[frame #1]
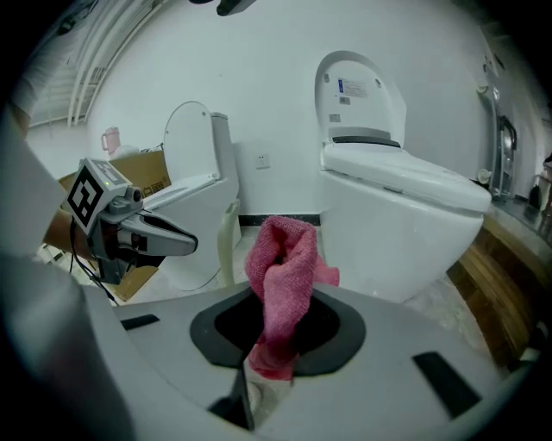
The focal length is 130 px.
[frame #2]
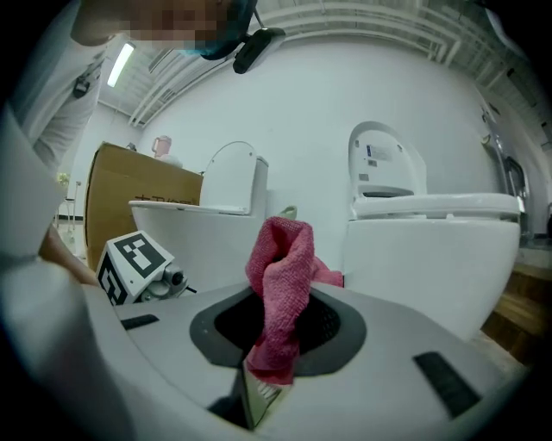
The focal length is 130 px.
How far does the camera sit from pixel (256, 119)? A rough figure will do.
92 centimetres.
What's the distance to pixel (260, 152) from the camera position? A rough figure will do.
89 centimetres.
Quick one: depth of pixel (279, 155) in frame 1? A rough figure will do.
72 centimetres.
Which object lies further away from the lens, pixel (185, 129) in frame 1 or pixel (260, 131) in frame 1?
Pixel (260, 131) in frame 1.
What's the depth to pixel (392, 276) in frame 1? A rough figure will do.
21 centimetres.
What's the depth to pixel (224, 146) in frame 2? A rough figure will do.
70 centimetres.
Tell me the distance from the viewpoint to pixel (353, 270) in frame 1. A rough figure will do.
32 centimetres.
